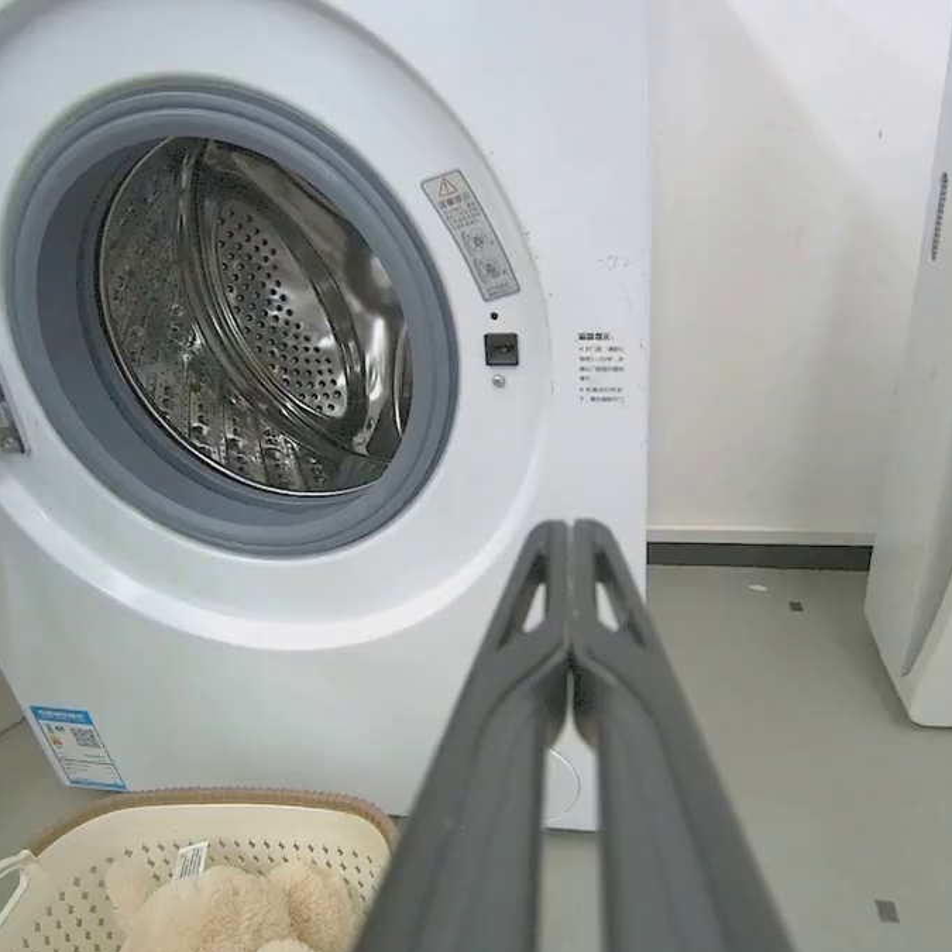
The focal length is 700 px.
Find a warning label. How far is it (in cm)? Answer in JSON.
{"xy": [452, 195], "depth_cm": 42.2}
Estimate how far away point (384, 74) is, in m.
0.395
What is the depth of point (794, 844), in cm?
65.0
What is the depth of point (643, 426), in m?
0.453
